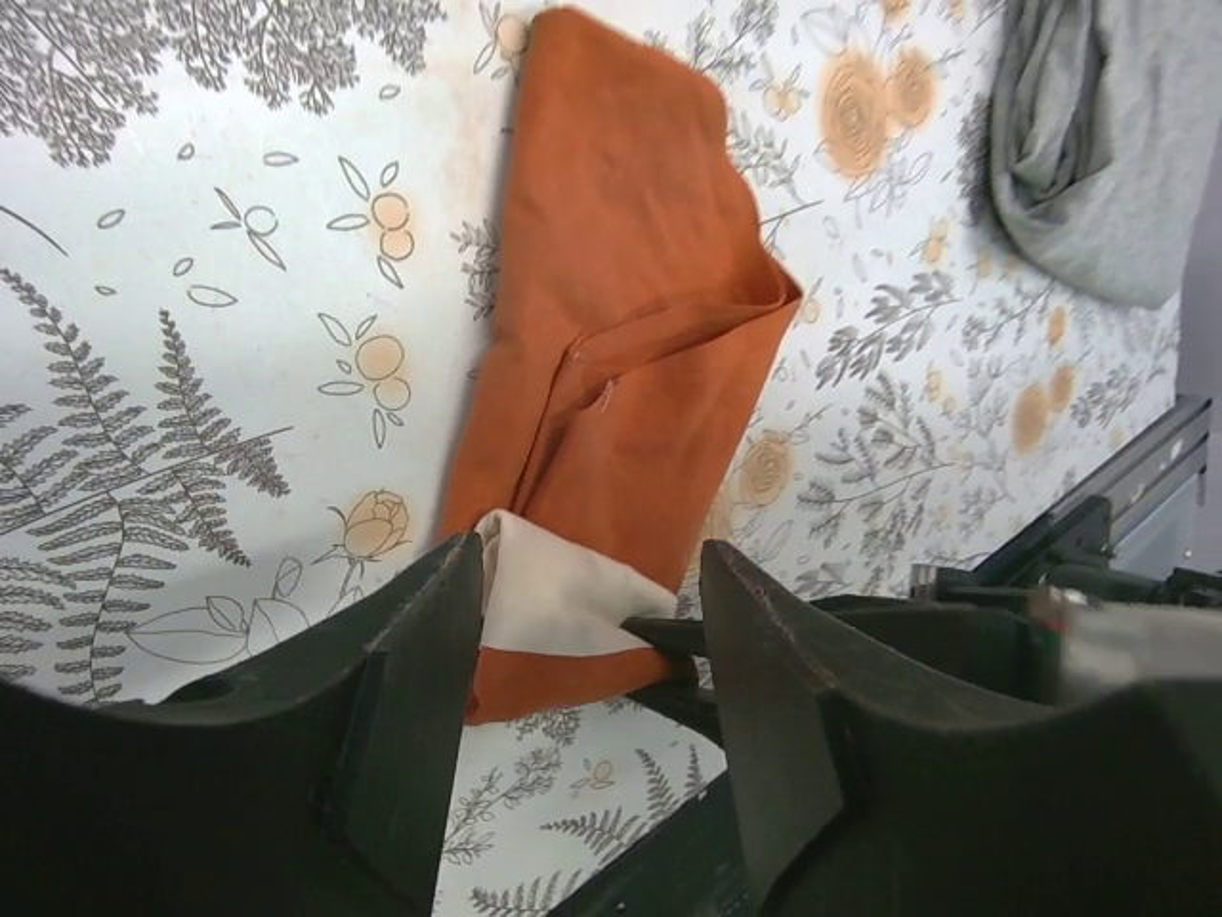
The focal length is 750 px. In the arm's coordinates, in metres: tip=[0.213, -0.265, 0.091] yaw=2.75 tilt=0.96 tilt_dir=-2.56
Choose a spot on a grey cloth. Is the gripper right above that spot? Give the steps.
Grey cloth: pixel (1110, 85)
Where the gripper would land: (426, 502)
Offset right in the image ~ 0.292 m
Offset up in the image ~ 0.157 m
Image right, in the arm's axes = (cos(yaw), sin(yaw)) = (cos(2.75), sin(2.75)) = (-0.924, 0.382)
Image up, in the arm's axes = (-sin(yaw), cos(yaw)) = (-0.382, -0.924)
Move = offset right * image right + offset up * image up = 0.292 * (-0.924, 0.382) + 0.157 * (-0.382, -0.924) = (-0.330, -0.034) m
Target = tip + move = (0.213, -0.265) + (-0.330, -0.034) = (-0.117, -0.299) m
Distance to move = sqrt((-0.330)**2 + (-0.034)**2) = 0.332 m
Lined up (within 0.02 m)? 0.332 >= 0.02, so no
